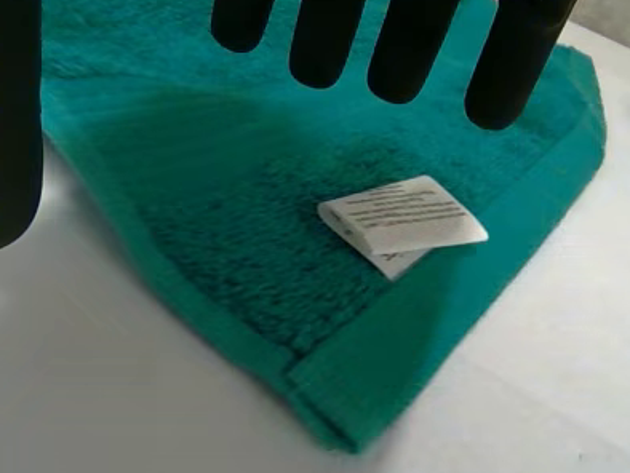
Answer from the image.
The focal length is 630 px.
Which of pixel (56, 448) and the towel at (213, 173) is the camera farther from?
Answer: The towel at (213, 173)
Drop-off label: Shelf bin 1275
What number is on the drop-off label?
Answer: The drop-off label says shelf bin 1275.
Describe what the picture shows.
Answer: A teal towel with a white printed tag lies on a pale surface, with black gripper fingers reaching in from the top and left.
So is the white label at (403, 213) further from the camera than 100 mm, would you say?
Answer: Yes
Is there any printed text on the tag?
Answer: Yes, the tag has lines of small dark print on it.
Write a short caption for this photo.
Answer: Folded fabric beneath a gripper
